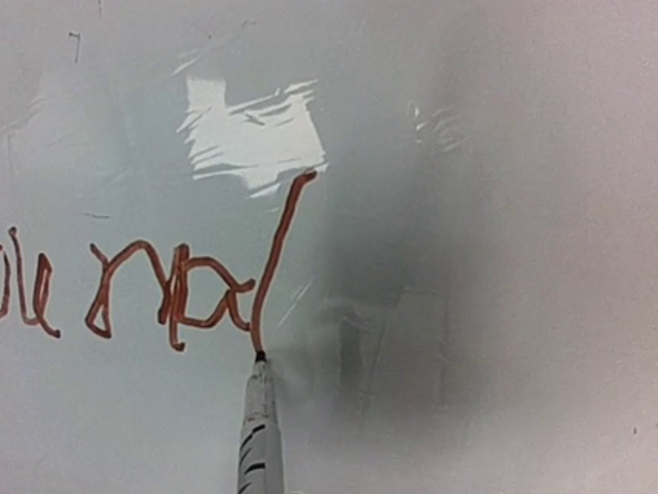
farther of the pink-rimmed whiteboard at pixel (547, 203) and the surface at (115, 453): The surface at (115, 453).
distant one of the surface at (581, 488), the surface at (196, 139): The surface at (581, 488).
viewer distance to the surface at (54, 82): 131 mm.
